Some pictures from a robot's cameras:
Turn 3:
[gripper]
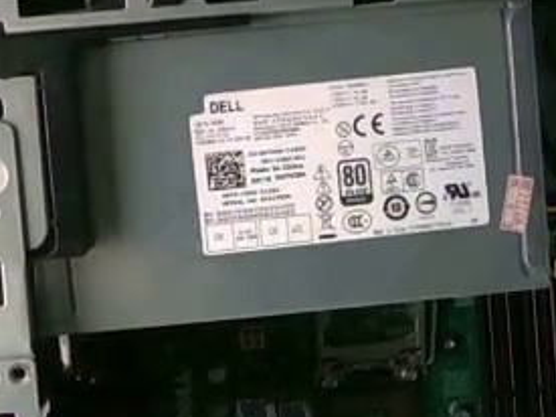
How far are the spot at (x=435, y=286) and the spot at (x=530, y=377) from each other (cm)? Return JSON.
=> {"answer_cm": 17.7}
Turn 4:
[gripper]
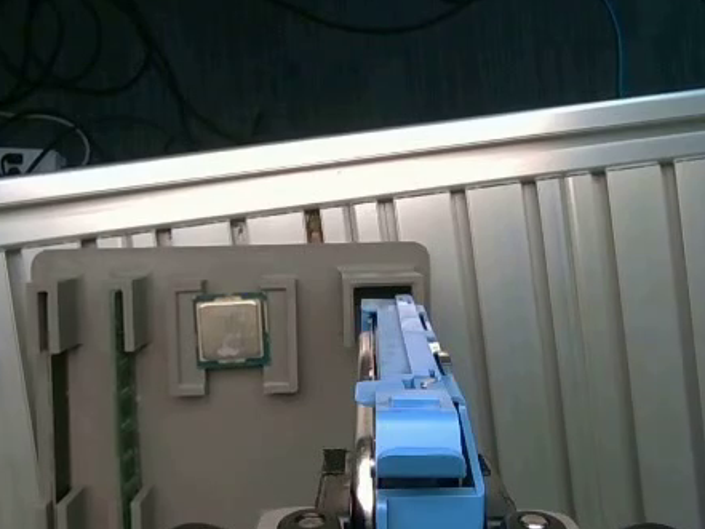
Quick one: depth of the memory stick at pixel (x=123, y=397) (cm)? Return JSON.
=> {"answer_cm": 32.3}
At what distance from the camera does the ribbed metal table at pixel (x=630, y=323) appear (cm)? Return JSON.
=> {"answer_cm": 35.0}
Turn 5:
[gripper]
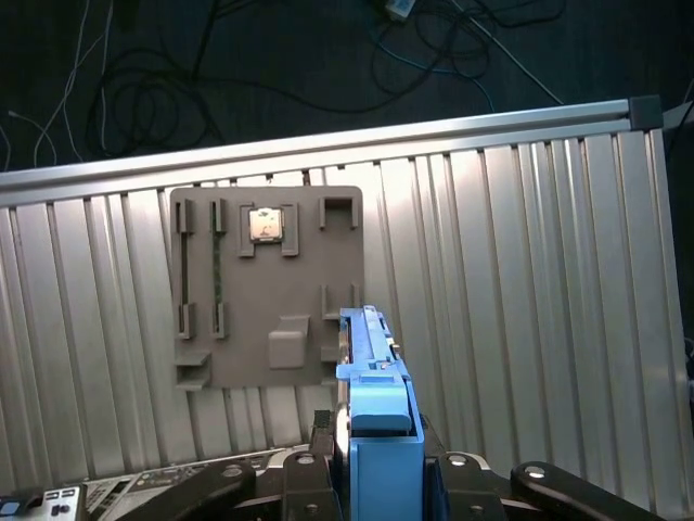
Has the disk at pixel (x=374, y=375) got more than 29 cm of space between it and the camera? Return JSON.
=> {"answer": false}
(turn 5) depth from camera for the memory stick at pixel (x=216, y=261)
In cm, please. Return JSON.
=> {"answer_cm": 45.5}
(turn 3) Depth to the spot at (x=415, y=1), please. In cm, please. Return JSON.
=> {"answer_cm": 20.4}
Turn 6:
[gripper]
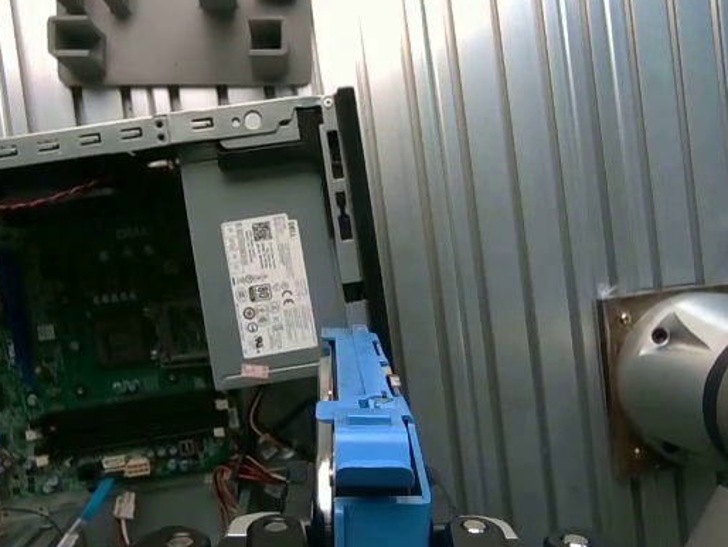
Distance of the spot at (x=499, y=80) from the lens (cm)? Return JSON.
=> {"answer_cm": 48.9}
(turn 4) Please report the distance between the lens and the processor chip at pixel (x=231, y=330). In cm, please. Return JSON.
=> {"answer_cm": 32.5}
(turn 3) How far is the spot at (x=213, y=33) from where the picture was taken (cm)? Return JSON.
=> {"answer_cm": 20.7}
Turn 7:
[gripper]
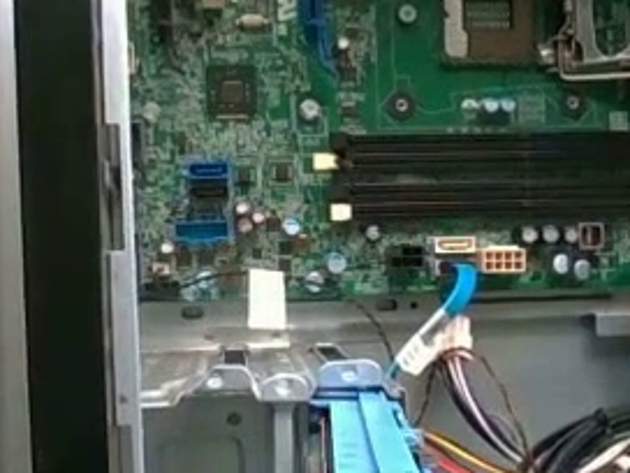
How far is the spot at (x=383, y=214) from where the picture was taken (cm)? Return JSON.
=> {"answer_cm": 38.7}
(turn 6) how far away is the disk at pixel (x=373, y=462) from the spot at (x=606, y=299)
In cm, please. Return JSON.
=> {"answer_cm": 43.6}
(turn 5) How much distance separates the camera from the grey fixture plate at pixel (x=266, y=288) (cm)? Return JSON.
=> {"answer_cm": 46.4}
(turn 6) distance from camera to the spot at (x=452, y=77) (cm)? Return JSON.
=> {"answer_cm": 48.5}
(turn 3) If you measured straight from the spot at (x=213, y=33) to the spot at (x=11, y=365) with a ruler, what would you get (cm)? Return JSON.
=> {"answer_cm": 9.8}
